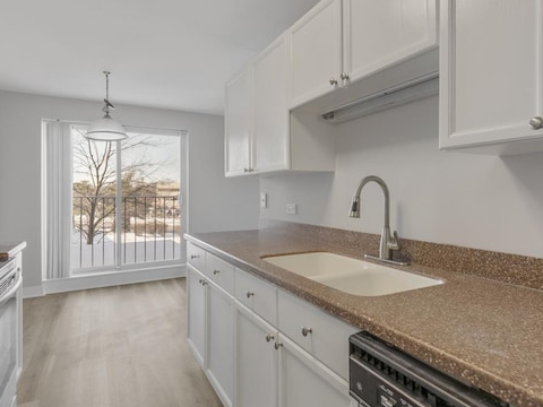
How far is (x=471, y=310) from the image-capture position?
849 mm

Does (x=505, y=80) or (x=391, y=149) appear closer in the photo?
(x=505, y=80)

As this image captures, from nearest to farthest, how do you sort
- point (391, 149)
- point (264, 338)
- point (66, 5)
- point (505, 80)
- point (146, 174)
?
1. point (505, 80)
2. point (264, 338)
3. point (391, 149)
4. point (66, 5)
5. point (146, 174)

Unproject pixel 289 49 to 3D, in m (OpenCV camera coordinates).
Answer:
(0.10, -0.86, 1.82)

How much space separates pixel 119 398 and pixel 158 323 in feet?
3.71

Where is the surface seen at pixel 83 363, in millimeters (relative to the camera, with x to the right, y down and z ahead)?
(-1365, 1161, 2400)

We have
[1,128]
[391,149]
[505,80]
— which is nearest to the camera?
[505,80]

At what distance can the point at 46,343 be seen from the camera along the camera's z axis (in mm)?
2731

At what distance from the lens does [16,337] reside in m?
1.76

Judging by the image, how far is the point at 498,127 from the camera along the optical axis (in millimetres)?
858

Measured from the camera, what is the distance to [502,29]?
0.84 metres

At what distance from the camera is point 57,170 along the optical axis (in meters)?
4.09

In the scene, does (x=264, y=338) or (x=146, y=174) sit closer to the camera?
(x=264, y=338)

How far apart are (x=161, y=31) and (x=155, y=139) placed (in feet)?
8.13

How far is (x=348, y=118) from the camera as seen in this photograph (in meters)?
1.81

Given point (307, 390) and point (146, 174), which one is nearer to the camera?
point (307, 390)

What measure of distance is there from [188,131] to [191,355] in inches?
127

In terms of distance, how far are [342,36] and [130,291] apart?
390 cm

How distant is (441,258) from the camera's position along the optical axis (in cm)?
134

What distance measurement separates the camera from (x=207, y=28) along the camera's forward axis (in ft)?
7.79

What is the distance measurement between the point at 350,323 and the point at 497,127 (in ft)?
2.13

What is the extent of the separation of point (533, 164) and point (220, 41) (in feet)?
7.46

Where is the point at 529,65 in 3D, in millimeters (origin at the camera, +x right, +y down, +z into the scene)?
(629, -337, 790)
